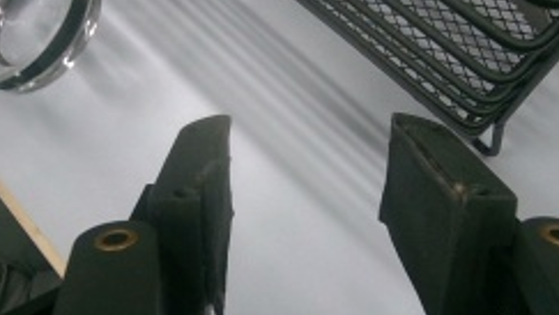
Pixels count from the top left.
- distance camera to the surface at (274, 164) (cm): 18
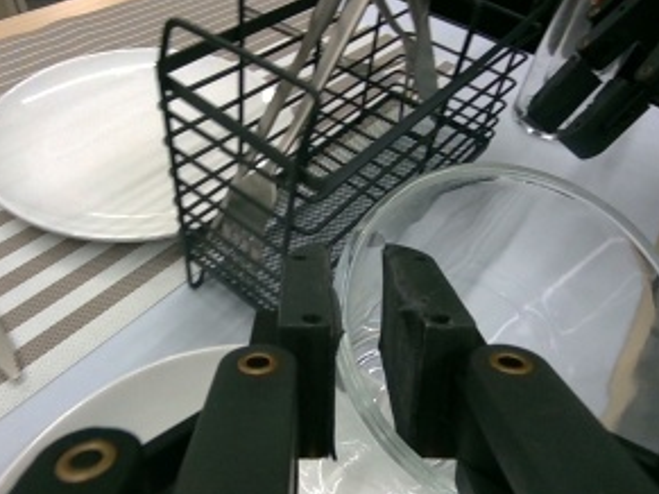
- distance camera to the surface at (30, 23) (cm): 43
